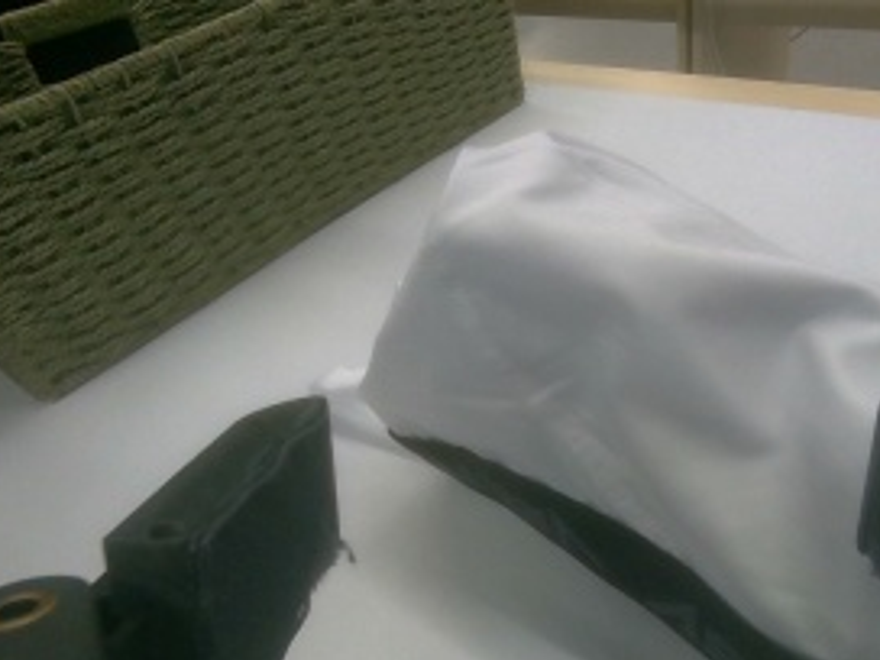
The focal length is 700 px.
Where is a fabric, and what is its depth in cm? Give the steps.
Pixel: (651, 363)
Endpoints: (624, 522), (758, 238)
Size in pixels = sqrt((758 - 624)**2 + (522 - 238)**2) = 314 px
Physical size ~ 7.5 cm
Distance = focal length * physical size / size in pixels = 700 * 7.5 / 314 = 16.7 cm
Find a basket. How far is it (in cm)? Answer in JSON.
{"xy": [108, 147], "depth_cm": 32.1}
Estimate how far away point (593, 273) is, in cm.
14.9
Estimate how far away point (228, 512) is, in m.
0.072
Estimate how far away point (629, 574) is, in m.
0.194
